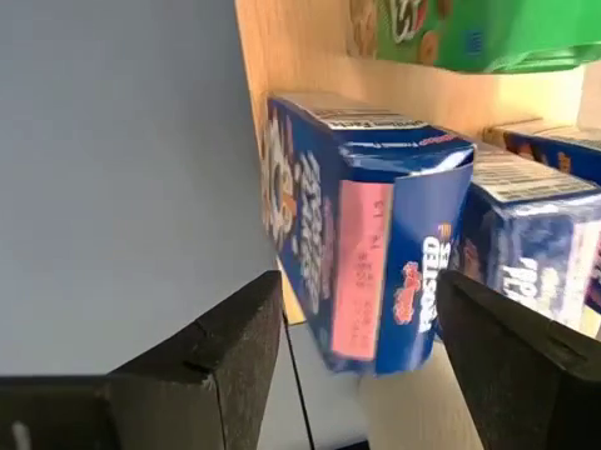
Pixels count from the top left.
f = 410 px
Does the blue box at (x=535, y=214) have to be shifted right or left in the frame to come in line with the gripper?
Left
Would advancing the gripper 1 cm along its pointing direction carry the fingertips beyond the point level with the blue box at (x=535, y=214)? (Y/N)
N
